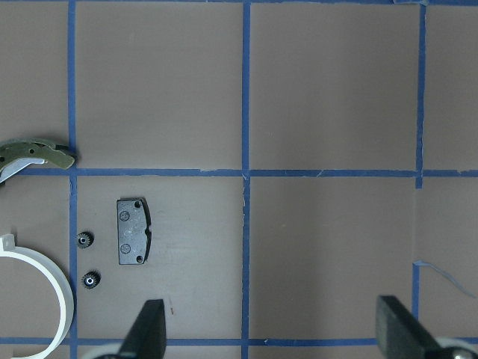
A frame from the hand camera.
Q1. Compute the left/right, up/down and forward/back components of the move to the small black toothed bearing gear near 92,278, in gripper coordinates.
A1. 21.9 cm left, then 11.2 cm down, then 30.3 cm forward.

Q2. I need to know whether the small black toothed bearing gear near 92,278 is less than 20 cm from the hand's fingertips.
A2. No.

